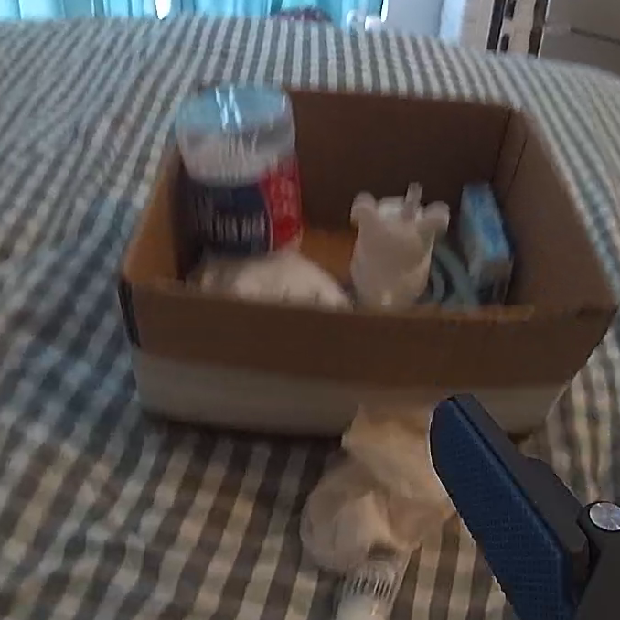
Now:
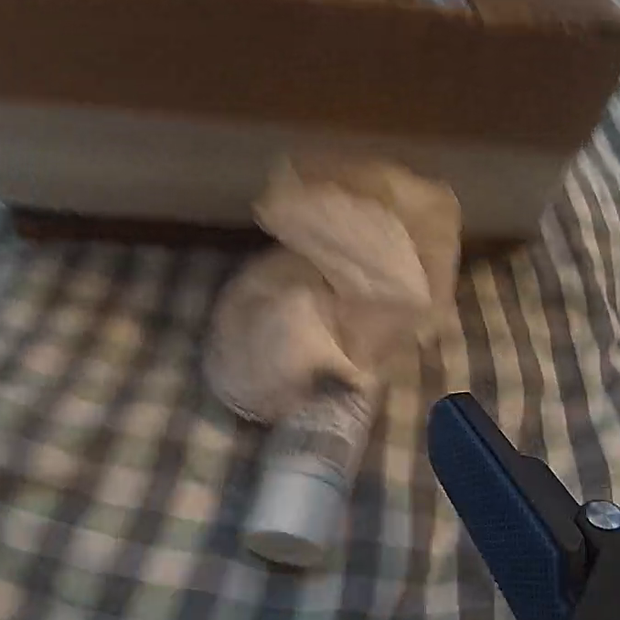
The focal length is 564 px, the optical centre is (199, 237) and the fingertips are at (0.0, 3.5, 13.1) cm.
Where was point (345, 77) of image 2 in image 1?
[406, 360]
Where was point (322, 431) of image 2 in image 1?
[376, 580]
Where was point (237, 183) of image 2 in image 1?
[325, 414]
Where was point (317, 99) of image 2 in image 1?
[386, 371]
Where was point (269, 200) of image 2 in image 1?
[348, 434]
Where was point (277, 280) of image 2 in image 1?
[351, 481]
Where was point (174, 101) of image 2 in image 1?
[290, 372]
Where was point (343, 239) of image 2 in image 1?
[396, 462]
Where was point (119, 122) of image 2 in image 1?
[250, 380]
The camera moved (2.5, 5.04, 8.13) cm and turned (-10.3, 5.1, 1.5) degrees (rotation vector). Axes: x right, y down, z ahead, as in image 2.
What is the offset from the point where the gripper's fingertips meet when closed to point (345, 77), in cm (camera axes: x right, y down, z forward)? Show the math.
Same point in image 1: (406, 360)
Lens distortion: too large to triangulate
Estimated depth ≈ 14.3 cm
Right of the camera ≈ 3.9 cm
Down from the camera ≈ -4.3 cm
Offset = (right, down, depth) − fingertips = (3.9, -4.3, 14.3) − (0.0, 3.5, 13.1) = (3.9, -7.8, 1.2) cm
Is that point where the fingertips would close? no
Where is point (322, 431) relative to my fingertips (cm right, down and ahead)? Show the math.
Same point in image 1: (376, 580)
Lens distortion: too large to triangulate
Estimated depth ≈ 13.2 cm
Right of the camera ≈ 3.0 cm
Down from the camera ≈ 4.8 cm
Offset = (right, down, depth) − fingertips = (3.0, 4.8, 13.2) − (0.0, 3.5, 13.1) = (3.0, 1.3, 0.1) cm
Is that point where the fingertips would close? maybe
